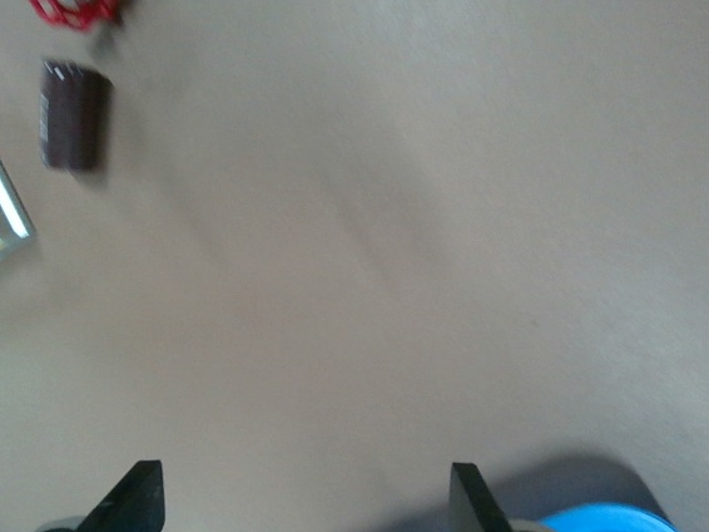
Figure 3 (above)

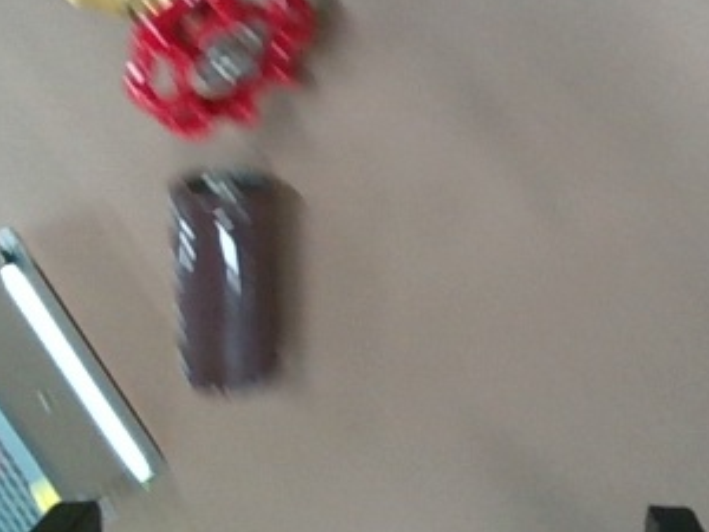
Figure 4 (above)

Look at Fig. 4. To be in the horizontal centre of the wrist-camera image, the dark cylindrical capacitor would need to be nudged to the right.
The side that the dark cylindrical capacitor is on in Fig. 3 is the left.
